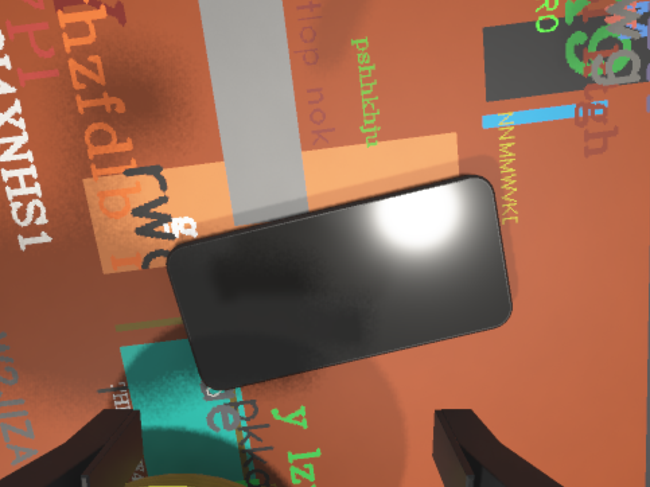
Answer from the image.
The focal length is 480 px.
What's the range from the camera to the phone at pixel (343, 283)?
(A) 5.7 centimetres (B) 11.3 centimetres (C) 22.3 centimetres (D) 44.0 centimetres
C
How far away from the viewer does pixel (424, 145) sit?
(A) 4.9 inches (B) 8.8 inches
B
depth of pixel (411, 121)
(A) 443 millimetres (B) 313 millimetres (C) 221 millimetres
C
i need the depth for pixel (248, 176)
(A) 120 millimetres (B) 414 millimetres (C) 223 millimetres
C
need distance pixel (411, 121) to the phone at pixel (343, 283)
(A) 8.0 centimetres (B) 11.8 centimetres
A
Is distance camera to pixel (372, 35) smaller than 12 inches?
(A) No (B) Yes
B
